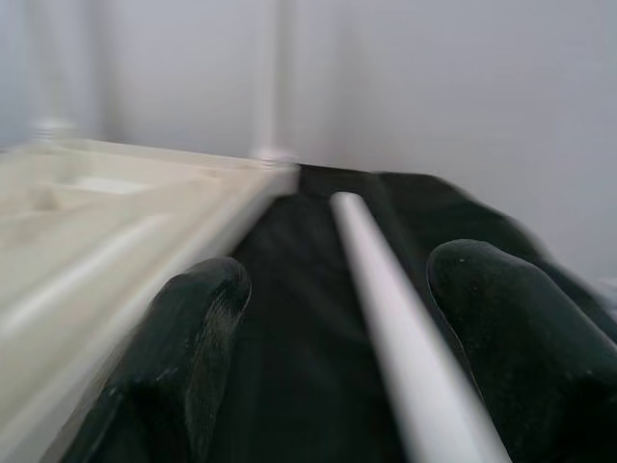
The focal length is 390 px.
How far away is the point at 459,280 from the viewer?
8.5cm

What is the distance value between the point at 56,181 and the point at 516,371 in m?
0.549

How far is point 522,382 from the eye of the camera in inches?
2.62

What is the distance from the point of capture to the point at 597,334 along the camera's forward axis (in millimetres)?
60

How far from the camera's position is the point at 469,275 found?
0.082 m

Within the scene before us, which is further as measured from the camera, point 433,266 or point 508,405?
point 433,266

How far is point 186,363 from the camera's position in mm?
60

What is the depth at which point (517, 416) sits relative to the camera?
0.219 ft

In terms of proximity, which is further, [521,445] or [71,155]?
[71,155]

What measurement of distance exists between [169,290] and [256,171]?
0.412 meters

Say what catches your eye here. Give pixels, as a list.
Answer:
- leg (387, 319)

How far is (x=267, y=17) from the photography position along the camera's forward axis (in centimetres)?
42.3

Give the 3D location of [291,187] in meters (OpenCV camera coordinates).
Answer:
(-0.023, -0.052, 0.523)

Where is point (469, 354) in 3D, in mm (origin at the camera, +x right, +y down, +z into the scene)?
(35, 28, 84)

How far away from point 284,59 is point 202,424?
0.451 m

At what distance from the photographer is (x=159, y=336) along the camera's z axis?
0.063 meters

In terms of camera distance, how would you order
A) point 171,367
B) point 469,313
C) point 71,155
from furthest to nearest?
point 71,155, point 469,313, point 171,367
